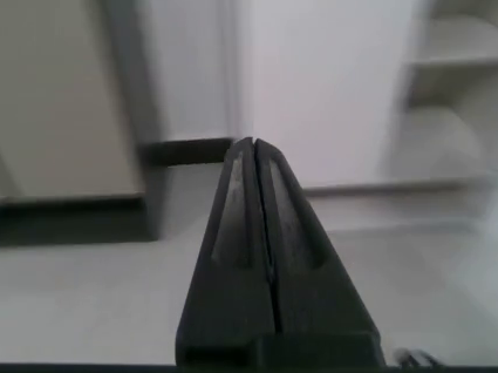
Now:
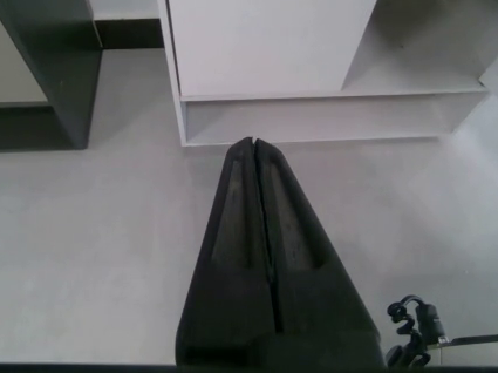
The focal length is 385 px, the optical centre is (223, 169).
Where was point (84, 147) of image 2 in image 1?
[158, 239]
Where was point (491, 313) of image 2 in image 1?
out of view
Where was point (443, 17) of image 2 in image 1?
[453, 123]
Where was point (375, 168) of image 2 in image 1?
[420, 252]
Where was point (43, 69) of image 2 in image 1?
[139, 168]
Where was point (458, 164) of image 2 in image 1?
out of view
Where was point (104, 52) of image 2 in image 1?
[169, 167]
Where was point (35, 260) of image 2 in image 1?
[115, 339]
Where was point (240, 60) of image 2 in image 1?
[295, 155]
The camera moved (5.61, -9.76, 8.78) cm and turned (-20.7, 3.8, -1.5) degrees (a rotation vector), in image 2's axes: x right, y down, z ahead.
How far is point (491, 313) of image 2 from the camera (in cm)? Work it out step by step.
Same point in image 1: out of view, so can't triangulate
Estimated depth ~ 53.0 cm
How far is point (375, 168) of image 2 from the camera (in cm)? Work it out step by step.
Same point in image 1: (420, 252)
Lens distortion: small
Corrected for the turn = (420, 252) rotated by (20.7, -3.8, 1.5) degrees = (386, 115)
Disparity in y = 115 - 168 = -53 px
Pixels from centre = 115 - 169 = -54 px
Depth = (focal length * move down - pixels from centre * move ahead) / disparity = (385 * (-9.76) - (-54) * 8.78) / (-53) = (-3757.6 - (-474.12)) / (-53) = -3283.48 / (-53) = 62.0 cm
